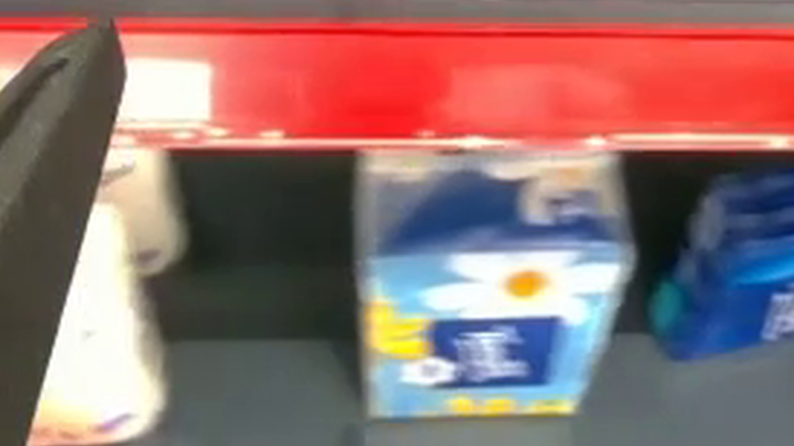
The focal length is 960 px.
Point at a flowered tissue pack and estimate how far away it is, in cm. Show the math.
Location: (491, 227)
Edge pixels: (360, 285), (624, 285)
Size in pixels = 624 − 360 = 264 px
Actual size ≈ 14.1 cm
Depth = focal length × actual size / size in pixels = 960 × 14.1 / 264 = 51.3 cm
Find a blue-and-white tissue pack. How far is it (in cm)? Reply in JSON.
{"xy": [789, 262], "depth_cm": 57.7}
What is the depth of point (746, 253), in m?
0.558
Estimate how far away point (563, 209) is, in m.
0.501
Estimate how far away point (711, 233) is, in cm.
58.2
